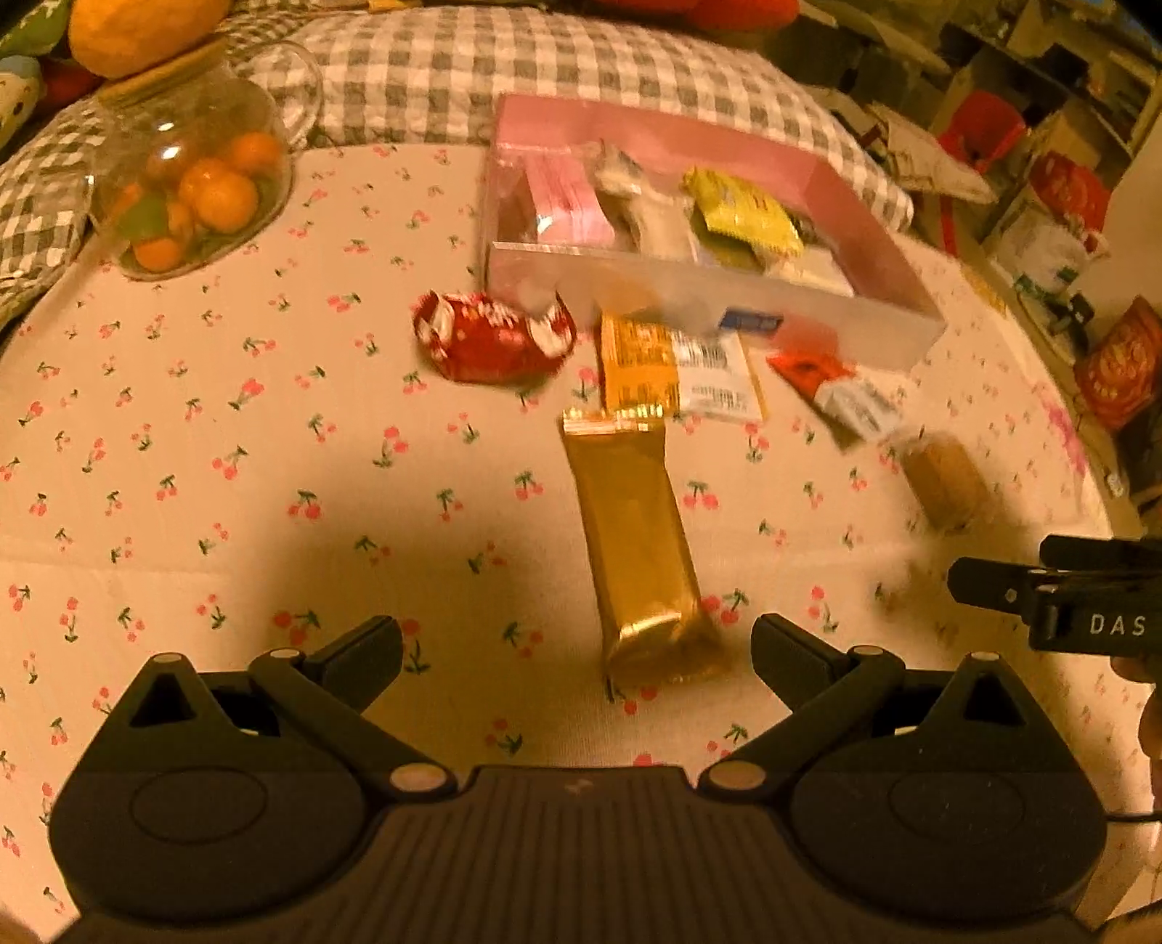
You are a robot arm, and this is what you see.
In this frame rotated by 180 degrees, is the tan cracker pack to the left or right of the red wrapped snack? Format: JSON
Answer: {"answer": "left"}
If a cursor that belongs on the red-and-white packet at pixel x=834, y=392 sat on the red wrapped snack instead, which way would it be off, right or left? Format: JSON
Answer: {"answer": "left"}
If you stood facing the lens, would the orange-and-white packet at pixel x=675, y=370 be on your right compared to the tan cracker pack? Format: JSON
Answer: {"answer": "yes"}
